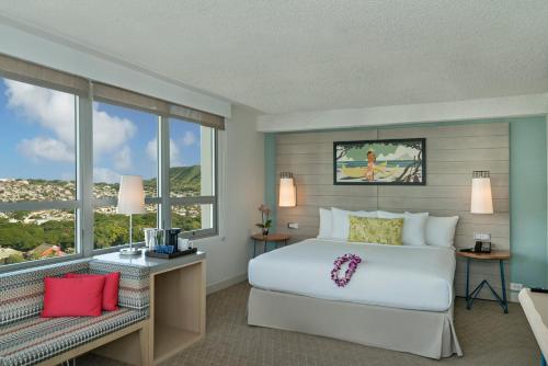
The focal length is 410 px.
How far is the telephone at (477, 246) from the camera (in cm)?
480.1
